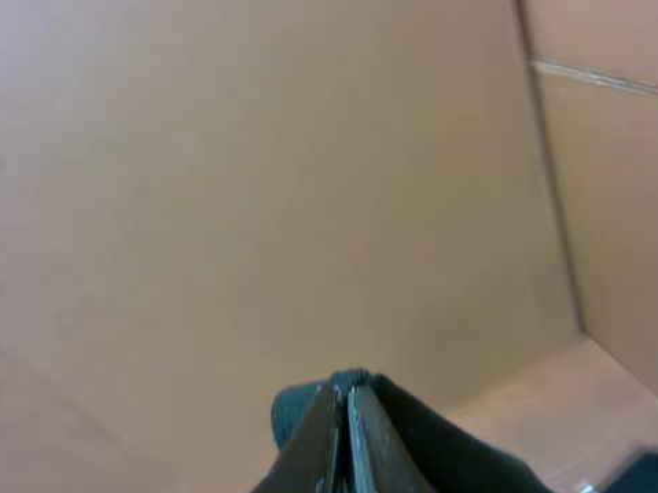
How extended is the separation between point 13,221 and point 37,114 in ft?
0.359

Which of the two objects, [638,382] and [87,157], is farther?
[638,382]

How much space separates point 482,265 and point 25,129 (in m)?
0.541

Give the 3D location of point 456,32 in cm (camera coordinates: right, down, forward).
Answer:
(13.4, -22.4, 45.9)

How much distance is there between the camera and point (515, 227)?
23.39 inches

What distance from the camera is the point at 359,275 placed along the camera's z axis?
56.5cm

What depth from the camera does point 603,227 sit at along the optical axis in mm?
540

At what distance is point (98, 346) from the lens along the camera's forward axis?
1.704 feet

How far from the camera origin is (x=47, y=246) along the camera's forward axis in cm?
45.2

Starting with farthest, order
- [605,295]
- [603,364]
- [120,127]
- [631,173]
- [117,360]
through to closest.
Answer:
[603,364] > [605,295] > [117,360] > [631,173] > [120,127]

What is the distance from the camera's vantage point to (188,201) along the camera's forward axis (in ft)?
1.537

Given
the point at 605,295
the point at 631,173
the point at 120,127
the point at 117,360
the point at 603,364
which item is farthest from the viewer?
the point at 603,364

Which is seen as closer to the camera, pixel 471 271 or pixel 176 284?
pixel 176 284

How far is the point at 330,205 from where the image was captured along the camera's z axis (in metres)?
0.511

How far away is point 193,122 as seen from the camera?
0.434m

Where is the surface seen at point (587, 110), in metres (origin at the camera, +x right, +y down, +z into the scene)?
(0.283, -0.149, 0.475)

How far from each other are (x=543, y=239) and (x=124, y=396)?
592 mm

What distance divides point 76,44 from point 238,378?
0.415 meters

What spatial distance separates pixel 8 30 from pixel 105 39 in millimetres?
70

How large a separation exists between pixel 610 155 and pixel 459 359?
360 millimetres

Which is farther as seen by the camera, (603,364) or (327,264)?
(603,364)

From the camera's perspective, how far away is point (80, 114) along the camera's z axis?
1.333 ft

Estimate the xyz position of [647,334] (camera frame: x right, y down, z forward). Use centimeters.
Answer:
(41.9, 11.6, 56.7)
